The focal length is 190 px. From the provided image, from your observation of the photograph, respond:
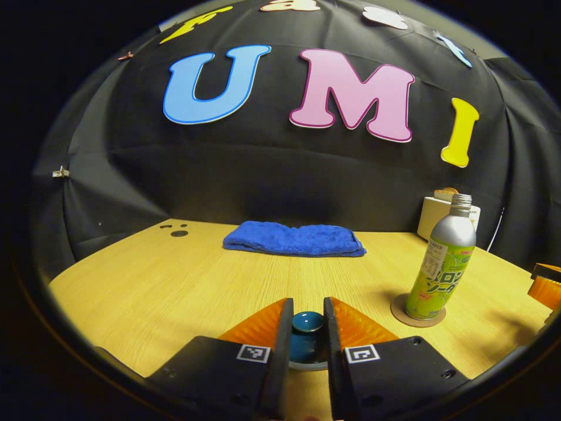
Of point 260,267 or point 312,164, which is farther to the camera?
point 312,164

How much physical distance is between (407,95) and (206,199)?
77.2 centimetres

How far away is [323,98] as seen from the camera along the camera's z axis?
1.442 feet

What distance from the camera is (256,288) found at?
0.924 feet

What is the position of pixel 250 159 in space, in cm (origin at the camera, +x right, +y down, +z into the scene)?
(-9.1, -16.4, 52.7)

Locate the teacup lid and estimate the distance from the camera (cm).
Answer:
[308,323], 10.7 cm

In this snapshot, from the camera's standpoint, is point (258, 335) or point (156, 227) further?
point (156, 227)

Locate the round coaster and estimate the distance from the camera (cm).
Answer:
(421, 323), 14.9 cm

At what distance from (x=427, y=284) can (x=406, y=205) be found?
0.491 metres

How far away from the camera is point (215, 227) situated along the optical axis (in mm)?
604

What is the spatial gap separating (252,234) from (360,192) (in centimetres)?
35.1

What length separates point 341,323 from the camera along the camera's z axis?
0.091 meters

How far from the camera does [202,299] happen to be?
0.236 metres

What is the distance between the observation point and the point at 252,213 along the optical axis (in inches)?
23.65

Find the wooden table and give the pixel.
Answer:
[140,286]

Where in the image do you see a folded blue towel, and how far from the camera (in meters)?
(293, 240), 0.471 meters

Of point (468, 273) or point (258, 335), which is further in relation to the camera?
point (468, 273)

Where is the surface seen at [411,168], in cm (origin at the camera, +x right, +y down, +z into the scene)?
(41.9, -16.2, 49.7)

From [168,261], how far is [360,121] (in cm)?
63.3

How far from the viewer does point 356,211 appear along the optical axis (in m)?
0.574

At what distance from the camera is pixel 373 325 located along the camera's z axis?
0.081 m
